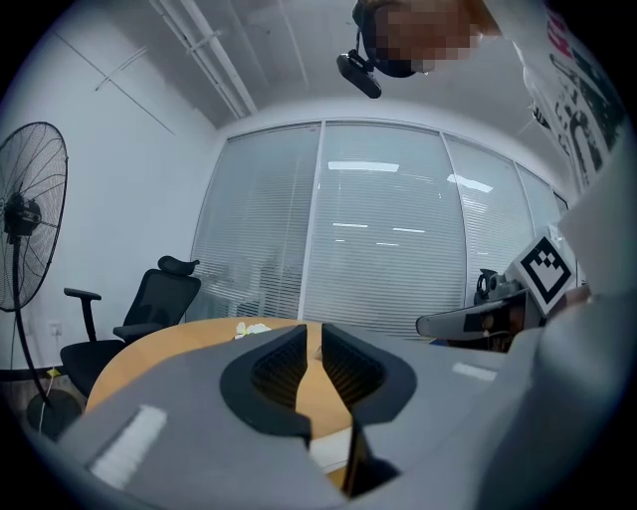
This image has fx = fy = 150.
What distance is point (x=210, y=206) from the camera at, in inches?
Approximately 47.5 inches.
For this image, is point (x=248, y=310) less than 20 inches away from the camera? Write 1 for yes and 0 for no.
0
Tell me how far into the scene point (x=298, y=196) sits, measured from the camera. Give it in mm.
Approximately 1059 millimetres.
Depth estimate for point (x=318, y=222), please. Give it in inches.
Approximately 39.3 inches.
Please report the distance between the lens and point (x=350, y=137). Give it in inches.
Approximately 41.8 inches.
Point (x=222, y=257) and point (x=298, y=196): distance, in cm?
Approximately 76.8 centimetres.
